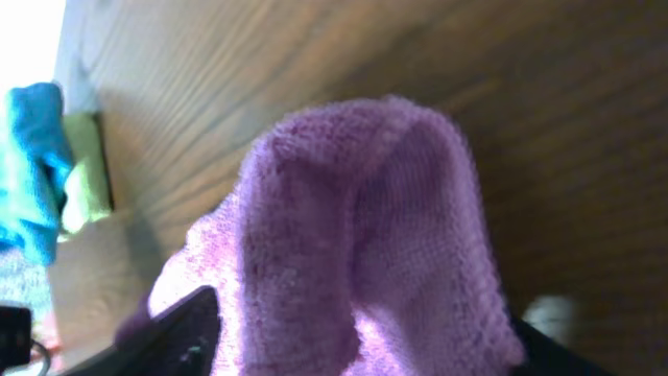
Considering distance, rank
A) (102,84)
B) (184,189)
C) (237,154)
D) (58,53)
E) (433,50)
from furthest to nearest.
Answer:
1. (58,53)
2. (102,84)
3. (184,189)
4. (237,154)
5. (433,50)

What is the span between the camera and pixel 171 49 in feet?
0.679

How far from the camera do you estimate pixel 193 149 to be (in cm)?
19.9

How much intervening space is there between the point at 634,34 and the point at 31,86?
459 millimetres

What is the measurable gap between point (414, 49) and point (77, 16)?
1.363 feet

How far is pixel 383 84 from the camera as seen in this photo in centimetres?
10.6

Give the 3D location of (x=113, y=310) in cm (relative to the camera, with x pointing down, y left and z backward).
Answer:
(13.7, 24.1, -37.1)

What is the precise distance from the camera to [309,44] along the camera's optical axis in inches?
4.96

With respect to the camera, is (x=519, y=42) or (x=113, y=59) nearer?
(x=519, y=42)

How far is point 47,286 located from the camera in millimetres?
929

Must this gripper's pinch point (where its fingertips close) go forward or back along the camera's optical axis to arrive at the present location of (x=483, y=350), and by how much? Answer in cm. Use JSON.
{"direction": "back", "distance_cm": 2.8}

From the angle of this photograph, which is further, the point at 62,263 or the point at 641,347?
the point at 62,263

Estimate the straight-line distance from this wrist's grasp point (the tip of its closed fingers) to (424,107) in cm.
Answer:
6.4

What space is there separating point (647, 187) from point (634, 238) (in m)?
0.011

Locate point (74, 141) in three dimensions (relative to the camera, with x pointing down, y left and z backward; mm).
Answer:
(-43, 247, -323)

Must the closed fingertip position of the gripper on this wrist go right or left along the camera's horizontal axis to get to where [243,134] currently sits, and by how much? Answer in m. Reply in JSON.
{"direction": "left", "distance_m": 0.041}

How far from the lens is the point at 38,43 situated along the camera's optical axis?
462mm

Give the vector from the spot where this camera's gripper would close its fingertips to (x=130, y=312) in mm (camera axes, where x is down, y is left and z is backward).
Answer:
(87, 193, -229)

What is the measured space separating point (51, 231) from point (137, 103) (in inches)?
7.41

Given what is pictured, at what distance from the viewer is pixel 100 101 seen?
1.064ft

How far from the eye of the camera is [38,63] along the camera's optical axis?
0.495m

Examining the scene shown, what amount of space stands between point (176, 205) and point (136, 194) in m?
0.080

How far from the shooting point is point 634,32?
0.066 m

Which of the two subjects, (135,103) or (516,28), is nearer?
(516,28)

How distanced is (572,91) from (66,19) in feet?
1.677

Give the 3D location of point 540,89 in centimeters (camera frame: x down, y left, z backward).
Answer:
(-2.2, -4.8, -7.7)

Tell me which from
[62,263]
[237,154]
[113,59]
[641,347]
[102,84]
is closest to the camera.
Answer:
[641,347]
